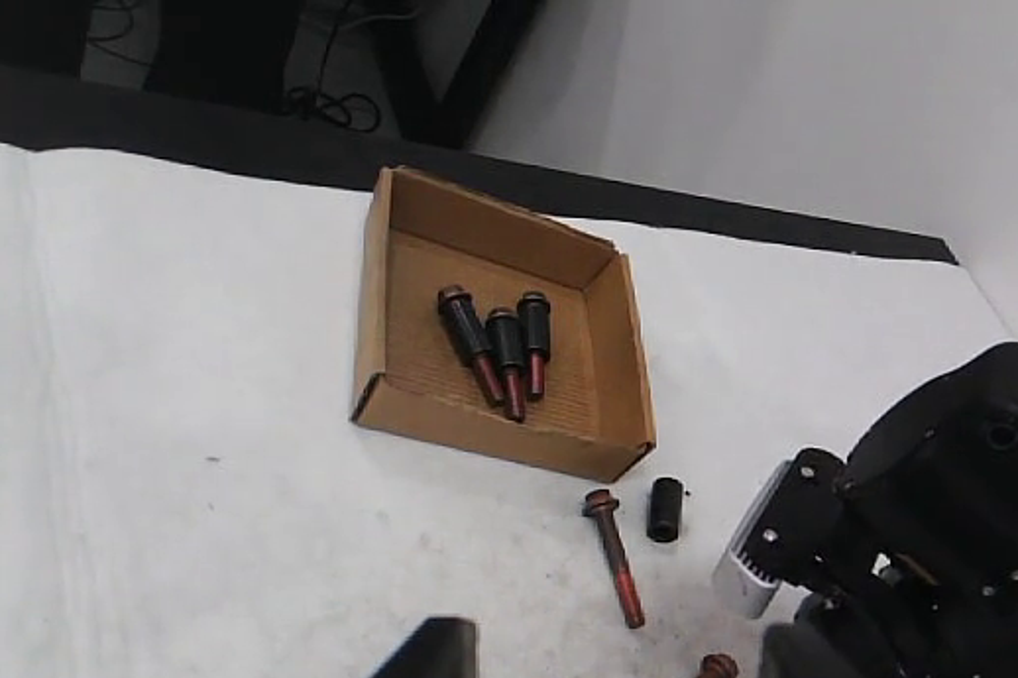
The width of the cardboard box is 159 mm.
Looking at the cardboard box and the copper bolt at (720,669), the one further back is the cardboard box.
